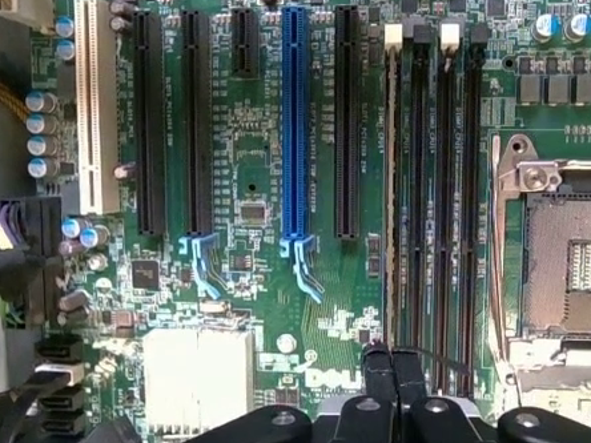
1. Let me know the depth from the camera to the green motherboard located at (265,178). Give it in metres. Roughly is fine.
It's 0.22 metres away.
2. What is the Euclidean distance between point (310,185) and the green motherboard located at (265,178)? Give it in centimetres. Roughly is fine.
approx 2 centimetres
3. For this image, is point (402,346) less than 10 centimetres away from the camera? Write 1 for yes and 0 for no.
0
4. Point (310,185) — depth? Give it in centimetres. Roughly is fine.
It's about 21 centimetres away.
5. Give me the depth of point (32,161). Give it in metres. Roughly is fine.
Looks like 0.22 metres.
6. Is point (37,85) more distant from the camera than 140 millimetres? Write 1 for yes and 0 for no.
1
